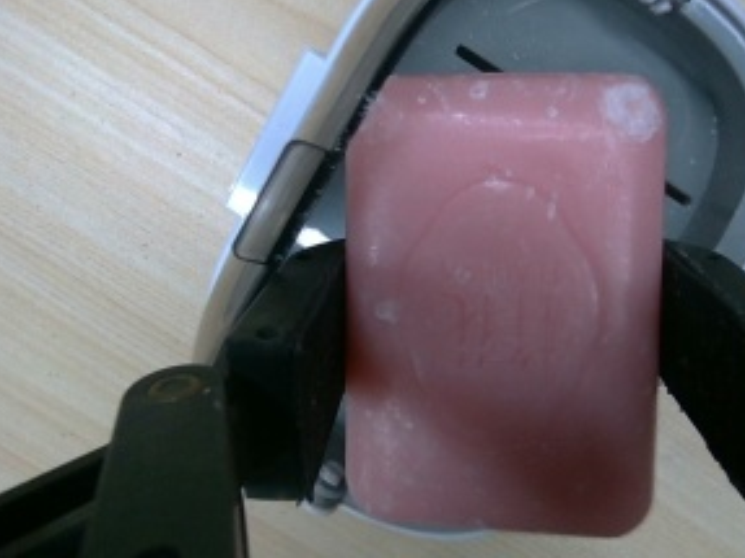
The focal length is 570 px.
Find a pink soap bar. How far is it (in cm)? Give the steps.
Location: (507, 164)
Endpoints: (347, 302), (656, 305)
Apparent size = sqrt((656 - 347)^2 + (305 - 302)^2) = 309 px
Physical size: about 4.6 cm
Distance = focal length * physical size / apparent size = 570 * 4.6 / 309 = 8.5 cm
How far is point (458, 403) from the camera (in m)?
0.083
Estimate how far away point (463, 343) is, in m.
0.081
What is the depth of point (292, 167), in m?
0.102
